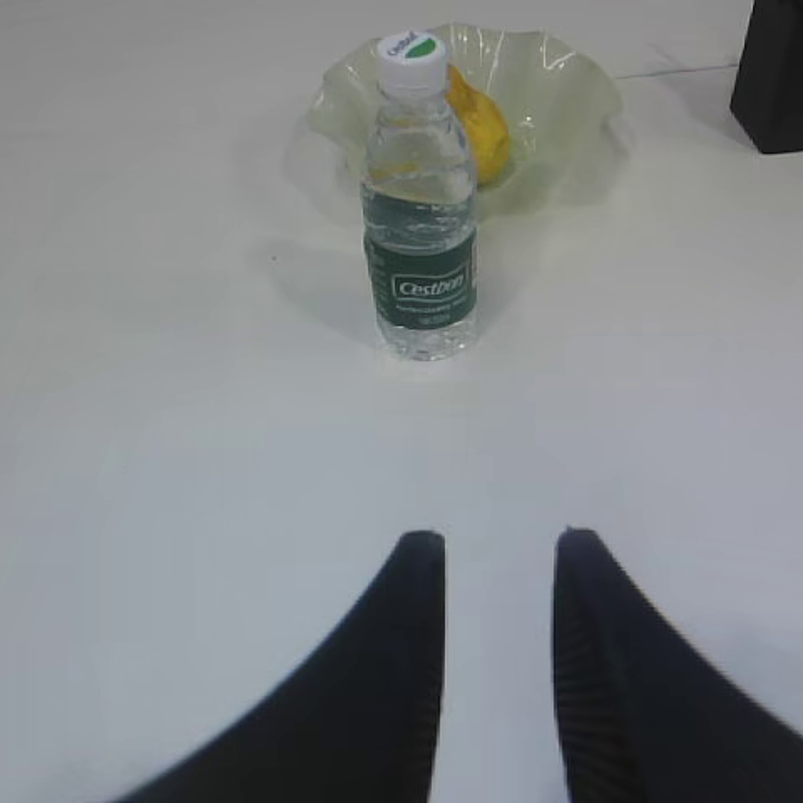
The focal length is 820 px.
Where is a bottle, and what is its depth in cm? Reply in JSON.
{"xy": [420, 174], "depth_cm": 39.3}
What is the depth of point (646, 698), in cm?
7.6
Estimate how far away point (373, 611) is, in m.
0.093
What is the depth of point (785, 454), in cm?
43.6
